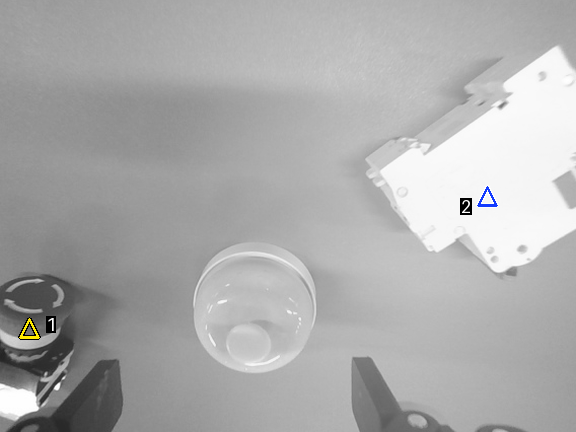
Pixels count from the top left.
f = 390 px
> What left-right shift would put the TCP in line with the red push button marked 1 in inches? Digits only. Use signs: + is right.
-4.0
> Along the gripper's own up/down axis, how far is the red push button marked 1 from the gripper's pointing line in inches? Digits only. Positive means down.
-0.2
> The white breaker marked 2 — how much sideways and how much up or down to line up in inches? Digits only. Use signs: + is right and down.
3.9, -2.8
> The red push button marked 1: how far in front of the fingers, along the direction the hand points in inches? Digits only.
1.0
